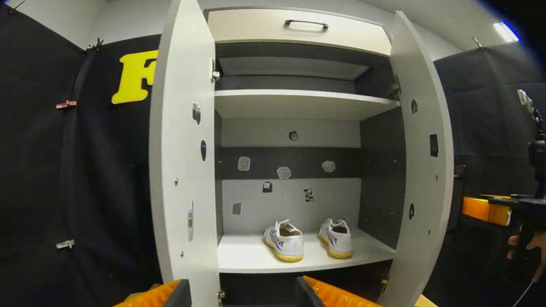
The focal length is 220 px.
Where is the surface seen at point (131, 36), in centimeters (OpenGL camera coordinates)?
(-72.4, 77.4, -84.3)

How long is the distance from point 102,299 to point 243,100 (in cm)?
116.4

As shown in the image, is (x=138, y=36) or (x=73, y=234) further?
(x=138, y=36)

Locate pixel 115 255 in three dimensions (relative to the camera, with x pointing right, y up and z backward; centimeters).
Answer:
(-68.1, -49.7, -66.6)

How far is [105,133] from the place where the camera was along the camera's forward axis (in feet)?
2.510

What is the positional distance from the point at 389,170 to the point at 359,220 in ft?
0.867

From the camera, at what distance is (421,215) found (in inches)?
15.19

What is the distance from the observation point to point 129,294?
2.091 ft

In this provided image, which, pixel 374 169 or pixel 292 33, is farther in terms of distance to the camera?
pixel 374 169

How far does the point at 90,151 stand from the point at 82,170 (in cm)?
10.8

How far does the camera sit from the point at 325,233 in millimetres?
585

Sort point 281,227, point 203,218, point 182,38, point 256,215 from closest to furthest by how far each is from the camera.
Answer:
1. point 182,38
2. point 203,218
3. point 281,227
4. point 256,215

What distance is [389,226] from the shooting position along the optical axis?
521 mm

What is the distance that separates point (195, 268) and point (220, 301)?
246 millimetres

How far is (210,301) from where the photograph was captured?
12.35 inches

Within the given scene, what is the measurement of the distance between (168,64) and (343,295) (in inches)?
10.94

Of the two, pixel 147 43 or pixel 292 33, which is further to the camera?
pixel 147 43

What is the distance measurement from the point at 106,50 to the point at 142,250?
119.6 centimetres

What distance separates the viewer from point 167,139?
0.205 metres

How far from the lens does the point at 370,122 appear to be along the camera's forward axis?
67.1 centimetres

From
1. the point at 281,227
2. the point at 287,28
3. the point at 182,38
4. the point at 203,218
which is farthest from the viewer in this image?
the point at 281,227

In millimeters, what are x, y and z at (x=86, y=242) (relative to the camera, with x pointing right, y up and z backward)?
(-805, -422, -608)

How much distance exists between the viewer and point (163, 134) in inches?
7.63
